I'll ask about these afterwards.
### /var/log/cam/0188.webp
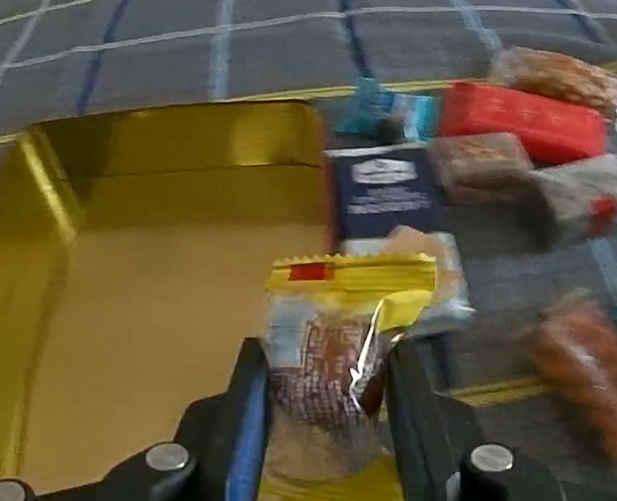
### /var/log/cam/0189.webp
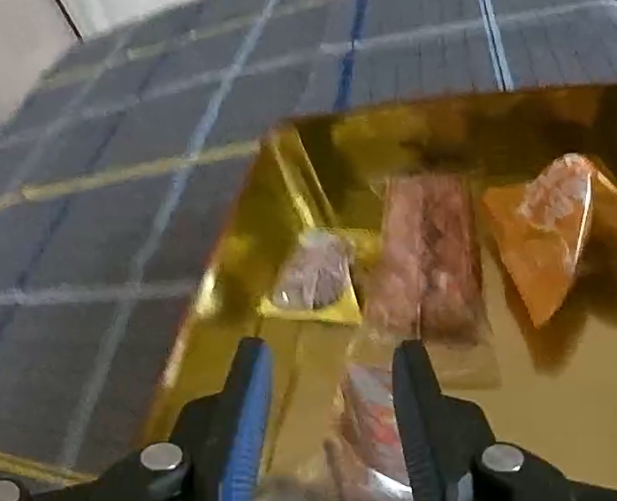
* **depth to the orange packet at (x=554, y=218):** 177 millimeters.
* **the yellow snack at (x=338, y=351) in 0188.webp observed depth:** 108 millimeters.
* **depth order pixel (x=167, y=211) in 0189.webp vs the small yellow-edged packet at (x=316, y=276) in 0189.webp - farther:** Pixel (x=167, y=211) in 0189.webp.
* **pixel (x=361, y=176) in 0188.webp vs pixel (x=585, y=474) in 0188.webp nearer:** Pixel (x=585, y=474) in 0188.webp.
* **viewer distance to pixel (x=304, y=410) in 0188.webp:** 107 millimeters.
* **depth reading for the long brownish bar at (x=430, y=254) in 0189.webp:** 208 millimeters.
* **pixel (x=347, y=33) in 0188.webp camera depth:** 401 millimeters.
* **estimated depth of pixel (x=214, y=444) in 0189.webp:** 84 millimeters.
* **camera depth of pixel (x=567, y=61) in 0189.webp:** 289 millimeters.
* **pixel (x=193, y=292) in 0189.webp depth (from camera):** 270 millimeters.
